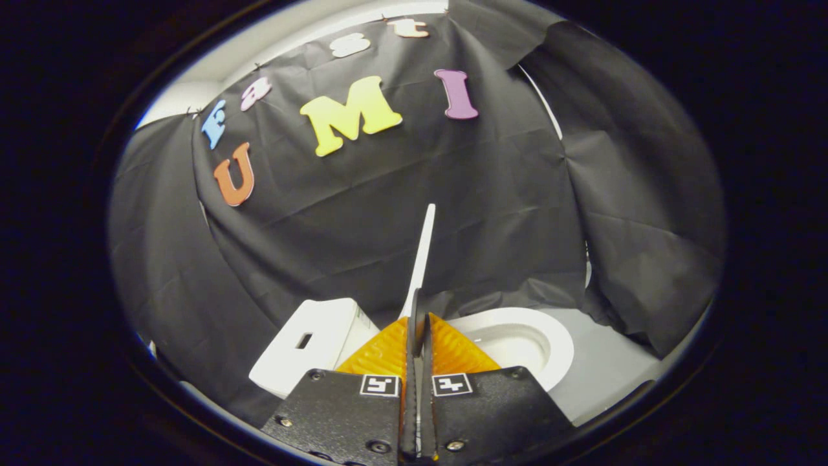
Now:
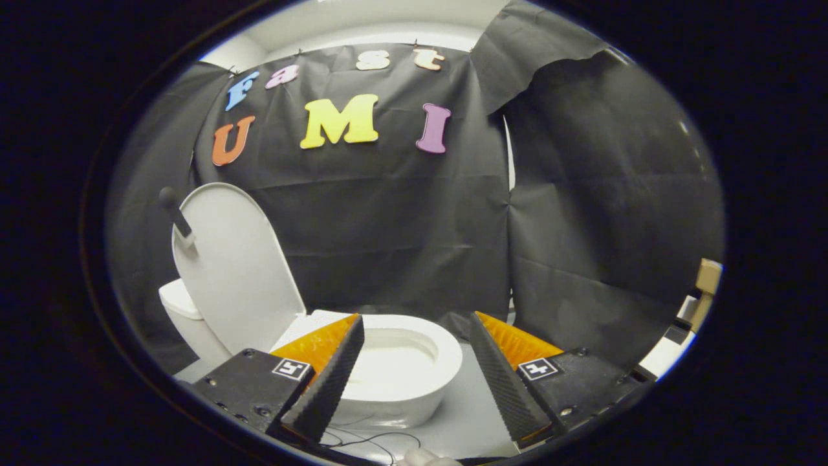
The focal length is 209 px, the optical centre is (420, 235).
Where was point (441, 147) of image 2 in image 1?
[473, 111]
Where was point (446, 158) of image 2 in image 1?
[482, 122]
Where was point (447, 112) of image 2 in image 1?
[463, 74]
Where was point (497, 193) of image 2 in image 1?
[550, 147]
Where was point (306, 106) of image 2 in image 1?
[302, 111]
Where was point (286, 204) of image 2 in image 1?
[328, 220]
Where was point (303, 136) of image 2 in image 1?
[316, 143]
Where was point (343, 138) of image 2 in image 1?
[362, 131]
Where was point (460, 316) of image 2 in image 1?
[541, 282]
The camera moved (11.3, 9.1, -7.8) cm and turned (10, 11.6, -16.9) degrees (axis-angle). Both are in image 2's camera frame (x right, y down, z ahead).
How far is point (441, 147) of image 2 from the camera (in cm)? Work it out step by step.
Same point in image 1: (473, 111)
Lens distortion: too large to triangulate
Depth ≈ 94.3 cm
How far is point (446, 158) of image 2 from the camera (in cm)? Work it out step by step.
Same point in image 1: (482, 122)
Lens distortion: too large to triangulate
Depth ≈ 96.8 cm
